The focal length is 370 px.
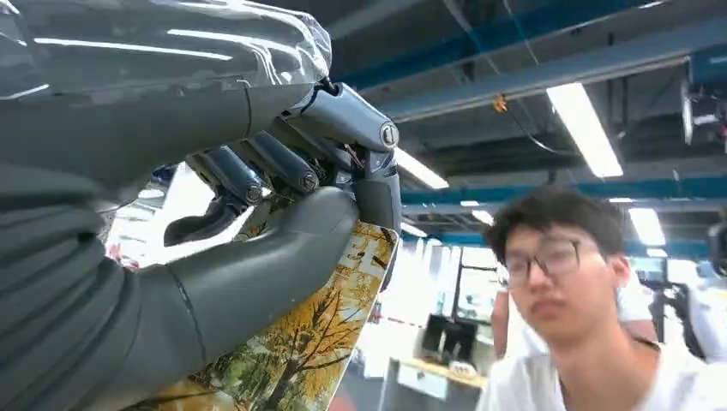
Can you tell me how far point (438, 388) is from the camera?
7.582ft

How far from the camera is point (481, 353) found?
2.466 meters

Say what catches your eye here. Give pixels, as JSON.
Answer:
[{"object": "card", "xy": [317, 342]}]
